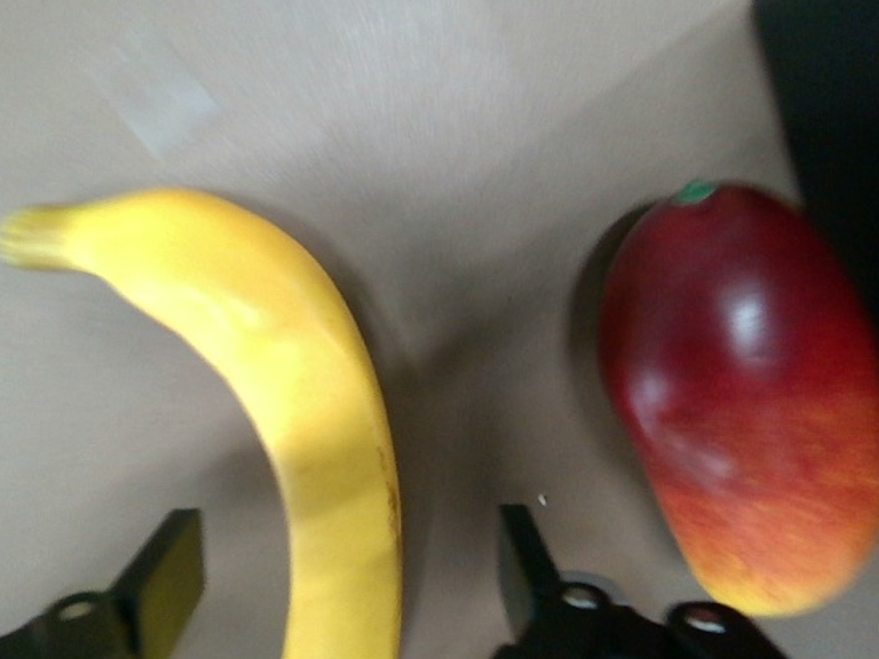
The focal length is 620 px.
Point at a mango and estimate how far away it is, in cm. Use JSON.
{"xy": [749, 400], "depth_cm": 14.1}
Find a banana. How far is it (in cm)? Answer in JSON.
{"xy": [305, 384], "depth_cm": 16.0}
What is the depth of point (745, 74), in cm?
18.0
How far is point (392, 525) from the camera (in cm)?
17.2
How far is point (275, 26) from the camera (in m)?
0.17
